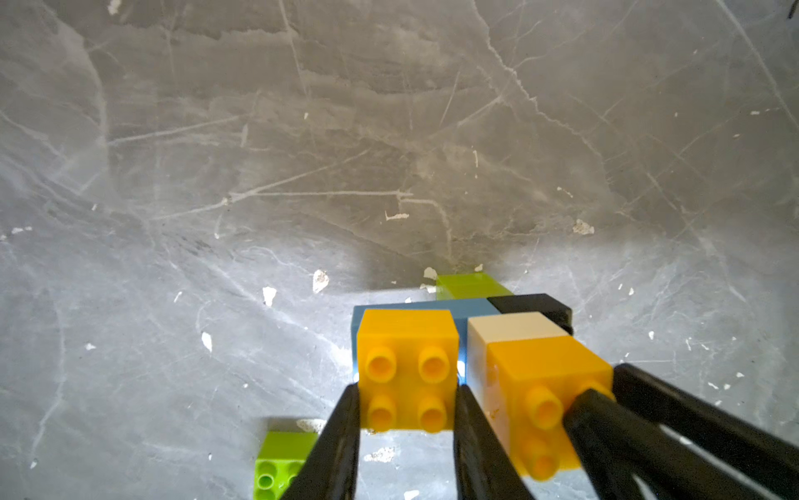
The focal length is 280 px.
distance from fingertips to the yellow brick at x=406, y=341:
2.5 centimeters
the lime green lego at x=287, y=446 relative offset (hand frame):
6.9 centimeters left, then 8.9 centimeters down, then 3.5 centimeters forward
